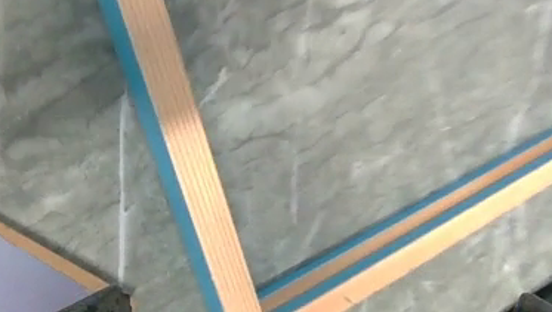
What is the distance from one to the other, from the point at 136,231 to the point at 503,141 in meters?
0.210

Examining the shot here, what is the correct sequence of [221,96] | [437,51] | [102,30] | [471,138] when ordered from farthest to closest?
[471,138]
[437,51]
[221,96]
[102,30]

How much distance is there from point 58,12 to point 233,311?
0.125m

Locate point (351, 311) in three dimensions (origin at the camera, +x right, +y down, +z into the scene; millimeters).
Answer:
(38, 79, 316)

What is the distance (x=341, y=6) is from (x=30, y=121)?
0.437 feet

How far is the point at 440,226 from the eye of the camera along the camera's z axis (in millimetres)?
317

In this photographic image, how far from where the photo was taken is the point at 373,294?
0.322m

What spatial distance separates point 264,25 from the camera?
263 mm

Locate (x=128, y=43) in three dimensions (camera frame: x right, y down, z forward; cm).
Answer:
(-4.8, -3.6, 22.3)

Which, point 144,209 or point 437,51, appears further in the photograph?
point 437,51

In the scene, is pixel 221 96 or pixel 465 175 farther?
pixel 465 175

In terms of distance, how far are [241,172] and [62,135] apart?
7.2 centimetres

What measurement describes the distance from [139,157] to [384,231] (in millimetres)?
129

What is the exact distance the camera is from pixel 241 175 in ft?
0.888

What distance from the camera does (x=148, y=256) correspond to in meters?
0.256

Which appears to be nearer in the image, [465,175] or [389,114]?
[389,114]

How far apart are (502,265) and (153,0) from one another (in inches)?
10.24

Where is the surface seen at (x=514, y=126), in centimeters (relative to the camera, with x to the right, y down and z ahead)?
(13.5, -1.7, 35.3)

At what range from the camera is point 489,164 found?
346 millimetres

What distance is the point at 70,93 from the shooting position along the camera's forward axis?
0.759 ft

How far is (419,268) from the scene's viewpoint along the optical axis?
1.105 feet

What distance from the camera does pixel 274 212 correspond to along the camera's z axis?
0.924ft

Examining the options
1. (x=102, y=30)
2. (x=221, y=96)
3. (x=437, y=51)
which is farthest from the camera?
(x=437, y=51)
